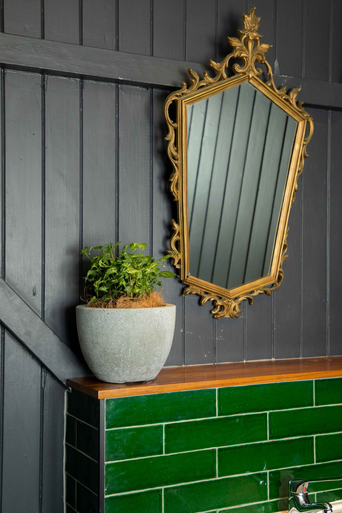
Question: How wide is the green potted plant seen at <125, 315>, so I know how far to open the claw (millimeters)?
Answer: 208 mm

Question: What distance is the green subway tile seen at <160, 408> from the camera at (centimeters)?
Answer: 154.1 cm

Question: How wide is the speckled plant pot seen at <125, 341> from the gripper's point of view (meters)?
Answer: 0.189 m

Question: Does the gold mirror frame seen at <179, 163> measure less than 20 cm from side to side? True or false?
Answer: false

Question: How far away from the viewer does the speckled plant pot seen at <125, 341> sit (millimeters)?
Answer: 1522 mm

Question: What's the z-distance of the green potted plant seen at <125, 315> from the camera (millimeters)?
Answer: 1521 mm

